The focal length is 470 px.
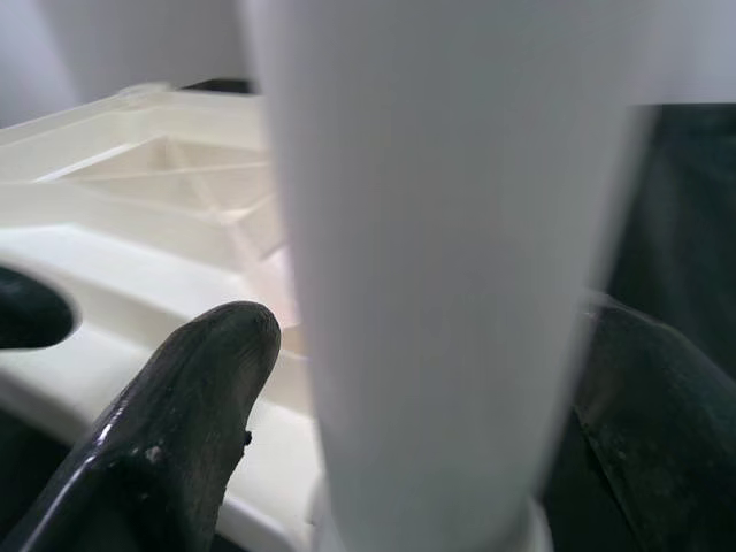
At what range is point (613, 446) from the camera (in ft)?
0.237

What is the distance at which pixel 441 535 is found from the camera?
0.065m

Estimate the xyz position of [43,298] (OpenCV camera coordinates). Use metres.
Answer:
(-0.093, 0.009, 0.133)

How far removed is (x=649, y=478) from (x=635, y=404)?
0.010 metres

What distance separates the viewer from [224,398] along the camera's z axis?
7.1cm

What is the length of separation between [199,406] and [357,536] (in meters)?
0.031

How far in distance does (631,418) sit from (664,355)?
0.013 metres

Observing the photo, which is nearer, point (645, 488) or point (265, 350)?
point (645, 488)

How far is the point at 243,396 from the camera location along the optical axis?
0.078 m

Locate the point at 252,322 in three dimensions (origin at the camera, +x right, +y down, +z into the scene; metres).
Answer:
(-0.022, 0.010, 0.087)

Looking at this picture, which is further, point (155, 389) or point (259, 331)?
point (259, 331)

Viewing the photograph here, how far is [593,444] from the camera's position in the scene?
0.078m

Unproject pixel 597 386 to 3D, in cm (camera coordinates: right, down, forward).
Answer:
(3.8, 2.0, 7.6)

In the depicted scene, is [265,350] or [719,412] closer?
[719,412]

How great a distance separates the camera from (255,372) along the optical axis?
0.280 ft

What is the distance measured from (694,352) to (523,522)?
35mm

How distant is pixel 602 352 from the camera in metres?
0.072

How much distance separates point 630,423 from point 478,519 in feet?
0.090

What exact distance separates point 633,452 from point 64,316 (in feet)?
0.476

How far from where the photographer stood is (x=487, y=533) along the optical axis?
0.066 metres

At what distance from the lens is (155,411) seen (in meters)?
0.061
